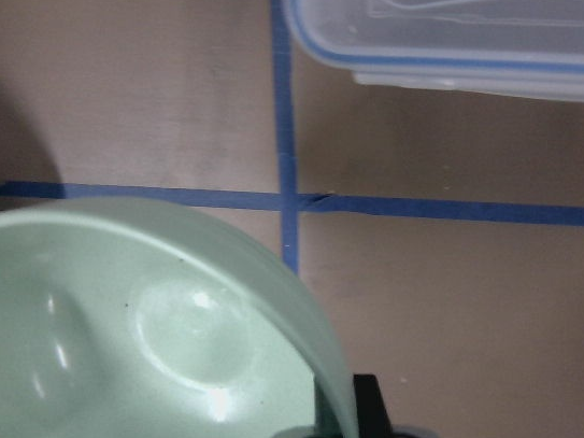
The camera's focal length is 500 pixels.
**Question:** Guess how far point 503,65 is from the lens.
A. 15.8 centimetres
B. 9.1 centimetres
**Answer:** A.

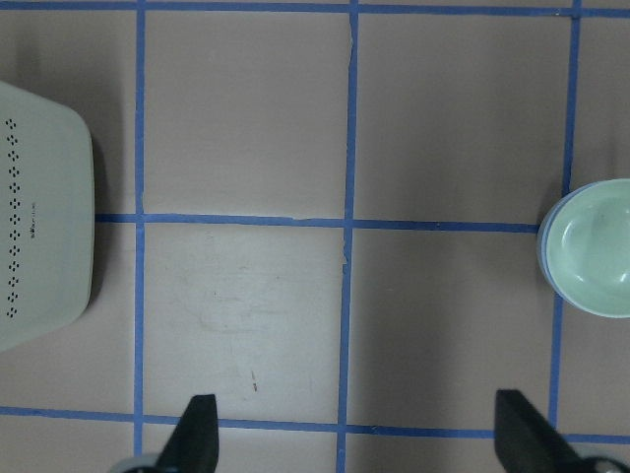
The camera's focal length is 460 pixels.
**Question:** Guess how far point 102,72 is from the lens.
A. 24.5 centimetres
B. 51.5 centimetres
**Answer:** B.

